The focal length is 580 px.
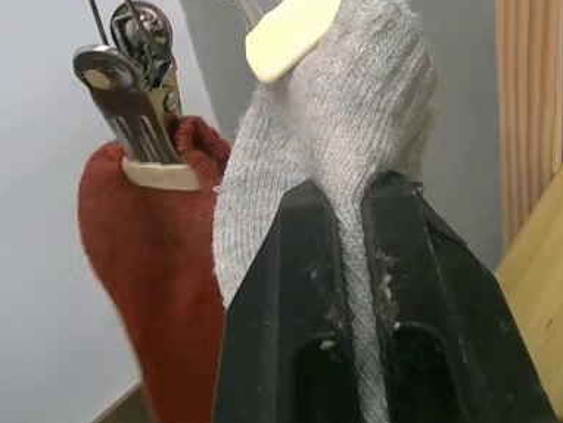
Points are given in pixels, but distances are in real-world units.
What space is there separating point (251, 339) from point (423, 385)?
20mm

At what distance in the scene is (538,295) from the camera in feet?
1.135

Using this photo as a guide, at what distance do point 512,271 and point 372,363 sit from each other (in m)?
0.322

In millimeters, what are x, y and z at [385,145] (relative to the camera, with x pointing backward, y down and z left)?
(-89, -10, -16)

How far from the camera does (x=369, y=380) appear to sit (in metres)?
0.070

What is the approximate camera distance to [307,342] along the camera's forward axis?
65 millimetres

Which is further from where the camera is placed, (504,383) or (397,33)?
(397,33)

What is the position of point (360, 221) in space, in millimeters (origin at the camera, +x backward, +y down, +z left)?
(-83, 1, -11)

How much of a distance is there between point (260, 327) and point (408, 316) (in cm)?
1.7

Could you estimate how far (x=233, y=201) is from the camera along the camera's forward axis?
0.354 ft

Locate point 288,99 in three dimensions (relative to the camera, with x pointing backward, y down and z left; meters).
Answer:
(-0.098, -0.019, -0.001)

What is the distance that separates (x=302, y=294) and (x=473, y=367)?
0.021 meters

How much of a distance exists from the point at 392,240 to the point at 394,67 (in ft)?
0.100

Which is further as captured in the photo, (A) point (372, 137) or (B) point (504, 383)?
(A) point (372, 137)

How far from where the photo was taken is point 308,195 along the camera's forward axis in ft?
0.297

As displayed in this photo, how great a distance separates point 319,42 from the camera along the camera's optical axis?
0.095 m

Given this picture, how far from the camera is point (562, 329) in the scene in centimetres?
32.4

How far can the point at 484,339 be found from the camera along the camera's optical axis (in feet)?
0.212

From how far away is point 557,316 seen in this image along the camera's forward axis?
1.088 feet
